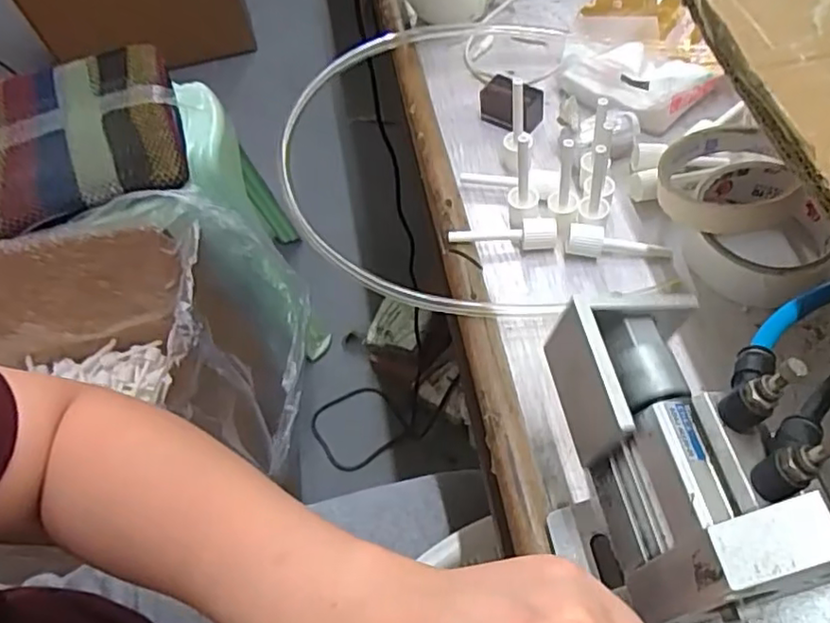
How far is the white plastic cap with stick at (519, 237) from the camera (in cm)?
38.8
